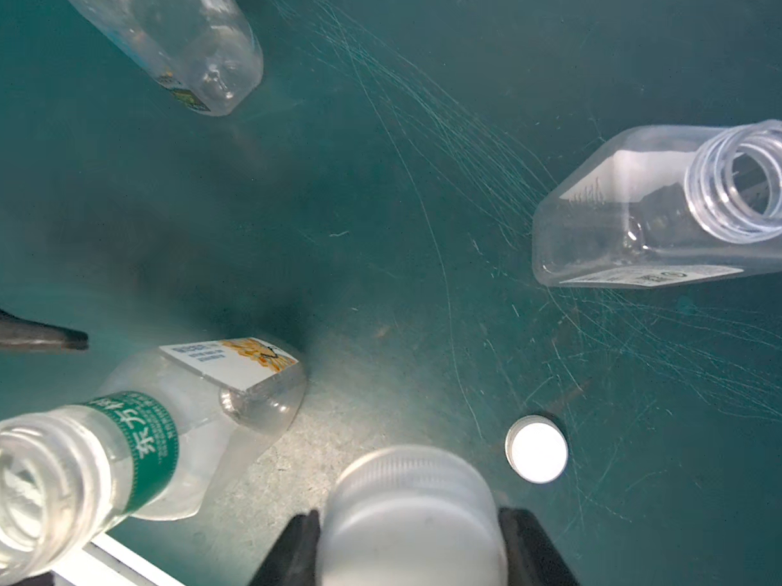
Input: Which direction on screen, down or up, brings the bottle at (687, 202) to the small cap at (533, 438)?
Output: Down.
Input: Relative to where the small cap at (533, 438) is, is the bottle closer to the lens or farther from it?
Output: Closer.
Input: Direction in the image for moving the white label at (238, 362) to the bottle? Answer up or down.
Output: Up.
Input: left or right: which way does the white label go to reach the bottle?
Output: Right.
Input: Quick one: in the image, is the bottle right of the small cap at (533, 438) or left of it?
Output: Right.
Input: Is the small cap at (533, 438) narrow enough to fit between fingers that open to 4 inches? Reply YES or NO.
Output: YES.
